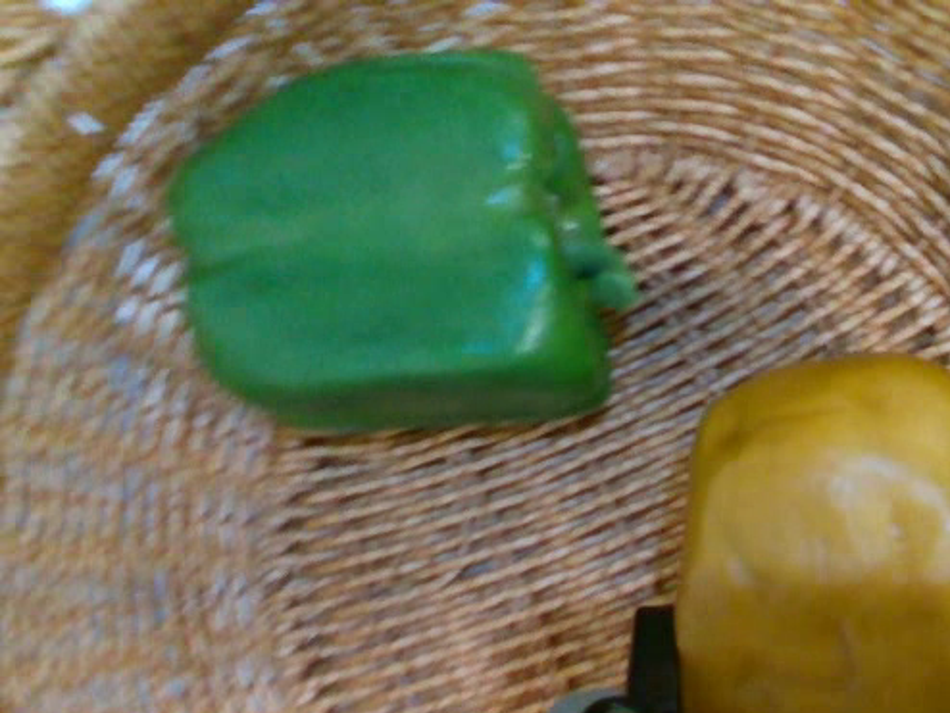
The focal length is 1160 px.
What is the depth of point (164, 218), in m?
0.24
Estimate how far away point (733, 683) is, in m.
0.17
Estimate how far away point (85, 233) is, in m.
0.23
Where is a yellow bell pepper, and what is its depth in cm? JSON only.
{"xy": [847, 540], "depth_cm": 15.4}
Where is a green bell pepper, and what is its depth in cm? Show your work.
Pixel: (395, 239)
Endpoints: (182, 256), (601, 230)
Apparent span = √((601 − 182)² + (256 − 230)²) = 420 px
Physical span ≈ 7.9 cm
Distance from the camera = focal length × physical span / apparent span = 1160 × 7.9 / 420 = 21.8 cm
